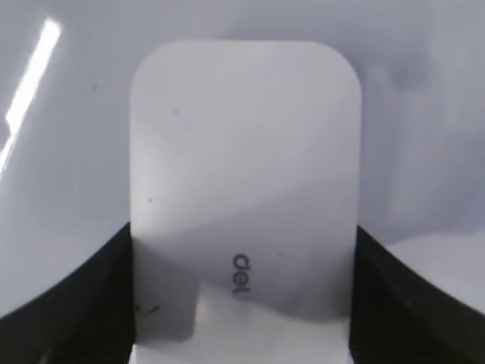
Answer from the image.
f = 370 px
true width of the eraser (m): 0.058
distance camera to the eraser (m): 0.094
